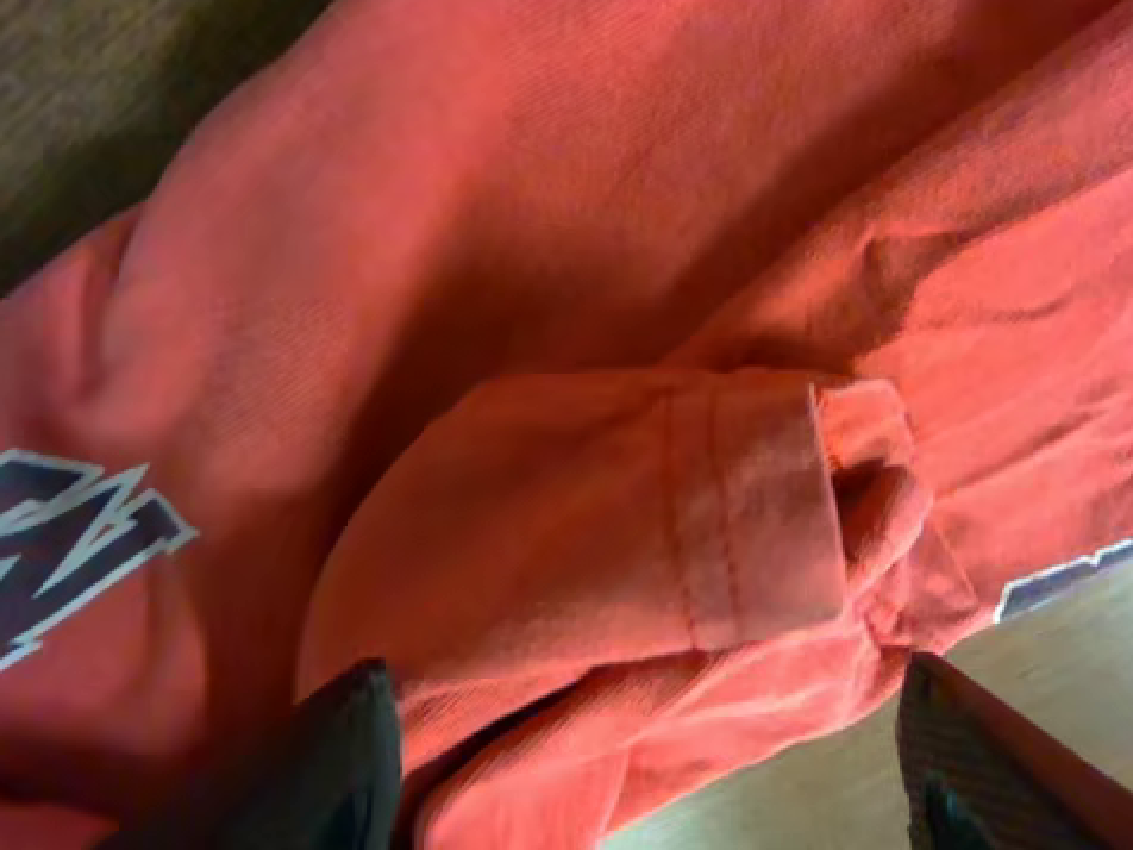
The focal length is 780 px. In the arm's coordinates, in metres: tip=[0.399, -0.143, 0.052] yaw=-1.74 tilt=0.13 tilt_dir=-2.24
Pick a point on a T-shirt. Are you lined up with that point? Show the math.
T-shirt: pixel (655, 339)
Spot straight below the gripper: (634, 600)
Gap right in the image ≈ 0.007 m
Gap up in the image ≈ 0.025 m
Image right, in the arm's axes = (cos(yaw), sin(yaw)) = (cos(-1.74), sin(-1.74)) = (-0.168, -0.986)
Image up, in the arm's axes = (-sin(yaw), cos(yaw)) = (0.986, -0.168)
Move = gap right · image right + gap up · image up = 0.007 · (-0.168, -0.986) + 0.025 · (0.986, -0.168) = (0.023, -0.011) m
New position = tip + move = (0.399, -0.143) + (0.023, -0.011) = (0.422, -0.154) m
Distance to move = √(0.023² + (-0.011)²) = 0.025 m
Lined up (within 0.02 m)? 0.025 ≥ 0.02, so no
